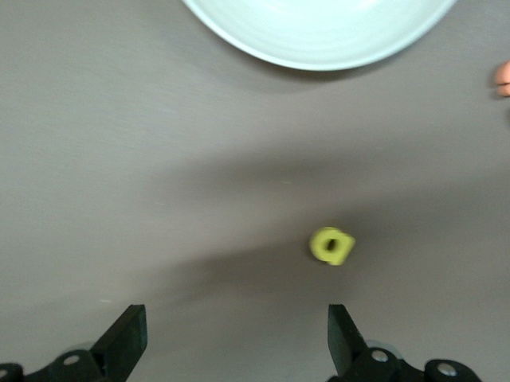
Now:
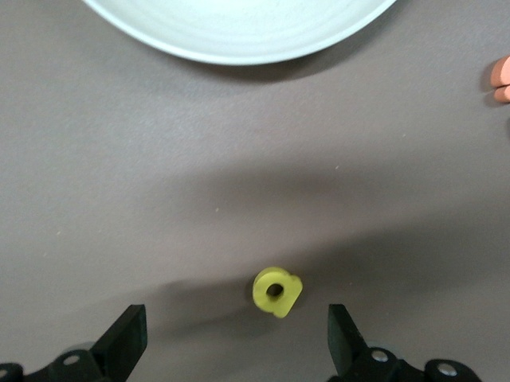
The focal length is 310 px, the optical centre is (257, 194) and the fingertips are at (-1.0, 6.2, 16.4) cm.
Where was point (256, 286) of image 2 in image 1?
[314, 242]
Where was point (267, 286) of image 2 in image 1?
[324, 241]
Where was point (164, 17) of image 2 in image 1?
[245, 25]
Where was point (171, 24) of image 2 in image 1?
[251, 31]
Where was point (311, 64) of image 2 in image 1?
[362, 68]
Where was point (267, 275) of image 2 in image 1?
[323, 233]
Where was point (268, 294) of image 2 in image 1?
[324, 248]
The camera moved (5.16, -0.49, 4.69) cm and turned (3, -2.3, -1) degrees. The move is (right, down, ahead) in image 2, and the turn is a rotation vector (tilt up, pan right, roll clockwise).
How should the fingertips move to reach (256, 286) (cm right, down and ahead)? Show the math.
Same point in image 1: (314, 242)
Lens distortion: small
Corrected for the turn = (314, 242) rotated by (-3, 2.3, 1) degrees = (327, 260)
Parallax in x = 327 - 256 = 71 px
Pixels from centre = 327 - 257 = 70 px
Depth = (focal length * move right - pixels from centre * move ahead) / parallax = (310 * 5.16 - 70 * 4.69) / 71 = (1599.6 - 328.3) / 71 = 1271.3 / 71 = 17.9 cm
Right of the camera = (x - centre x) * depth / focal length = (256 - 257) * 17.9 / 310 = -0.1 cm
Down from the camera = (y - centre y) * depth / focal length = (286 - 194) * 17.9 / 310 = 5.3 cm
Offset = (right, down, depth) - fingertips = (-0.1, 5.3, 17.9) - (-1.0, 6.2, 16.4) = (0.9, -0.9, 1.5) cm
Would closing now pinch that exact spot? no
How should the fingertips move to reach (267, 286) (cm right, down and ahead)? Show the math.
Same point in image 1: (324, 241)
Lens distortion: small
Corrected for the turn = (324, 241) rotated by (-3, 2.3, 1) degrees = (337, 260)
Parallax in x = 337 - 267 = 70 px
Pixels from centre = 337 - 257 = 80 px
Depth = (focal length * move right - pixels from centre * move ahead) / parallax = (310 * 5.16 - 80 * 4.69) / 70 = (1599.6 - 375.2) / 70 = 1224.4 / 70 = 17.5 cm
Right of the camera = (x - centre x) * depth / focal length = (267 - 257) * 17.5 / 310 = 0.6 cm
Down from the camera = (y - centre y) * depth / focal length = (286 - 194) * 17.5 / 310 = 5.2 cm
Offset = (right, down, depth) - fingertips = (0.6, 5.2, 17.5) - (-1.0, 6.2, 16.4) = (1.6, -1.0, 1.1) cm
Would closing now pinch that exact spot? maybe
